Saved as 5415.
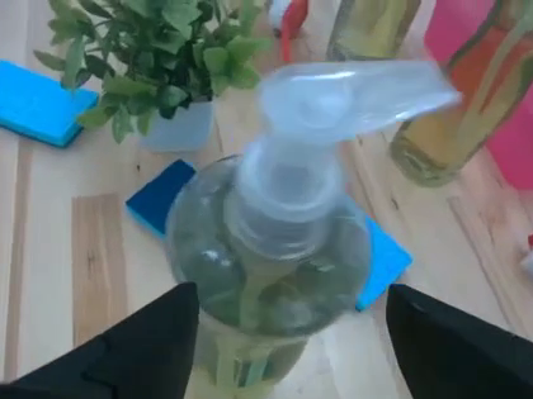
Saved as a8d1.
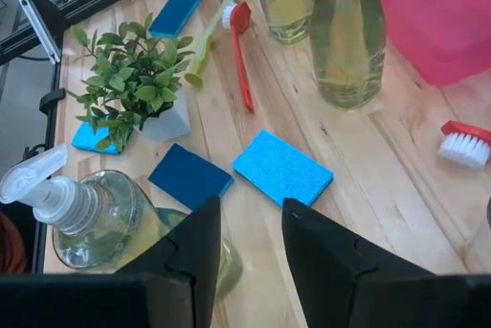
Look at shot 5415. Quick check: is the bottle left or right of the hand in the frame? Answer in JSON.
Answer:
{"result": "right"}
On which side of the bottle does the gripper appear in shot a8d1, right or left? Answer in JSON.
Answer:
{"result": "left"}
